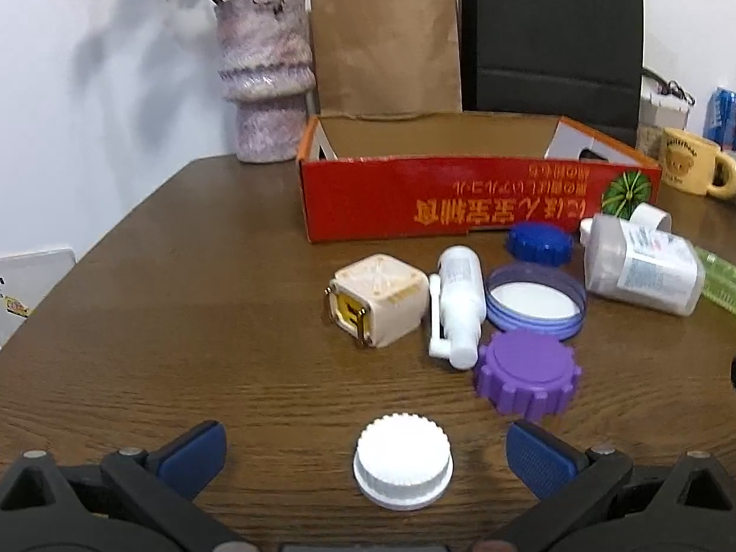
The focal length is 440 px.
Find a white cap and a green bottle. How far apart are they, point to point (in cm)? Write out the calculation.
White cap: pixel (403, 453), depth ≈ 17.1 cm
Green bottle: pixel (732, 290), depth ≈ 25.0 cm
Gap in the image plane ≈ 27.3 cm
Depth gap = 25.0 − 17.1 = 7.9 cm
Distance = √(gap in the image plane² + depth gap²) = √(27.3² + 7.9²) = 28.4 cm
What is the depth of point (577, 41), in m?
0.47
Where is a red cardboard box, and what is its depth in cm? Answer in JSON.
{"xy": [440, 172], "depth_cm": 33.0}
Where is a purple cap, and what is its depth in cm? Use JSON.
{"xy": [525, 373], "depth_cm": 20.1}
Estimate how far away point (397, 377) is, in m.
0.23
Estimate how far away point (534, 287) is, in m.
0.29
